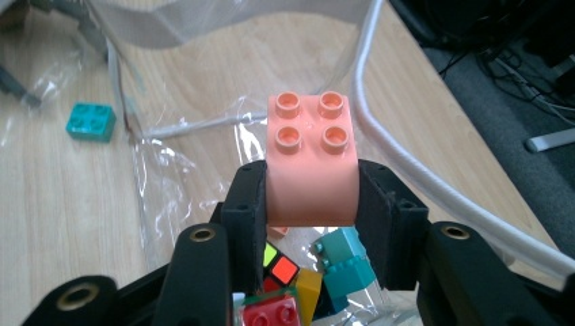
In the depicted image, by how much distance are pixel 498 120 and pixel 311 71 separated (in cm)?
137.9

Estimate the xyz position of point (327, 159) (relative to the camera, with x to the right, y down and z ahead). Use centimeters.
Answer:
(1.2, -0.1, 8.6)

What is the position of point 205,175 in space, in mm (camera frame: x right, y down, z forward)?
(-81, 13, 293)

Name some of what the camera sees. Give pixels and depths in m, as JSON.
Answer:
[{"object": "puzzle cube", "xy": [280, 266], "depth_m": 0.215}, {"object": "teal brick", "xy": [346, 266], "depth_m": 0.253}, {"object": "pink brick", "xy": [311, 160], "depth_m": 0.086}, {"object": "red brick", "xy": [271, 313], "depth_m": 0.178}]

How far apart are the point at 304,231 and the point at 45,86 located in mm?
299

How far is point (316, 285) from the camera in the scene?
0.726 ft

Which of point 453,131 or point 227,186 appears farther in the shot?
point 453,131

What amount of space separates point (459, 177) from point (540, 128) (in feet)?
4.809

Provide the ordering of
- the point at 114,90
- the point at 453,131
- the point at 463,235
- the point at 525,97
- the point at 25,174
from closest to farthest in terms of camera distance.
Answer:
1. the point at 463,235
2. the point at 114,90
3. the point at 25,174
4. the point at 453,131
5. the point at 525,97

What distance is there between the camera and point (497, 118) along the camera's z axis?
4.517ft

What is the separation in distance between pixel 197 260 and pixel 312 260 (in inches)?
9.45

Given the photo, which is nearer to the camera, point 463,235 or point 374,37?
point 463,235

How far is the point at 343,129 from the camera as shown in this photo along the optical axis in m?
0.087

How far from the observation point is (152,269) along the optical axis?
0.811 feet

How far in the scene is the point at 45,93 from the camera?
294 mm

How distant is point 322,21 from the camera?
1.413 ft

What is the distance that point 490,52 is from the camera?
1468 mm

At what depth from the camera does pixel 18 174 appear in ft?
0.839
